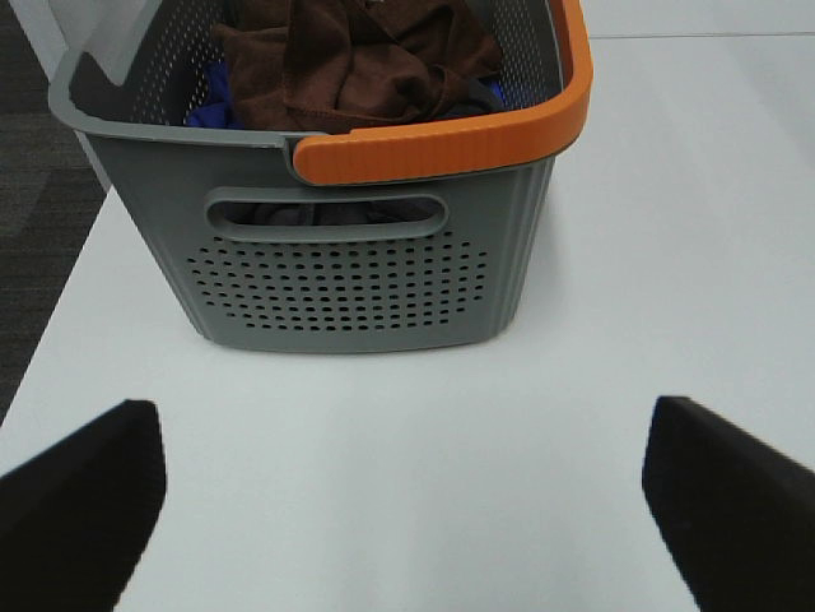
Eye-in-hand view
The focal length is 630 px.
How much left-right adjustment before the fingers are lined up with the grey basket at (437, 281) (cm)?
Close to 2 cm to the right.
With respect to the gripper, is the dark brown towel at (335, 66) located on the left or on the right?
Going by the photo, left.
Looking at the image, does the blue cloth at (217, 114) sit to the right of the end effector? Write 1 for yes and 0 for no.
0
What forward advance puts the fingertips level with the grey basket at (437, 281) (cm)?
The grey basket at (437, 281): 24 cm.
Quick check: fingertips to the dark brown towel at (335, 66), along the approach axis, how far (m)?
Around 0.34 m to go.
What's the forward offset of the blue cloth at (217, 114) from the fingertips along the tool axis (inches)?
It's 15 in.
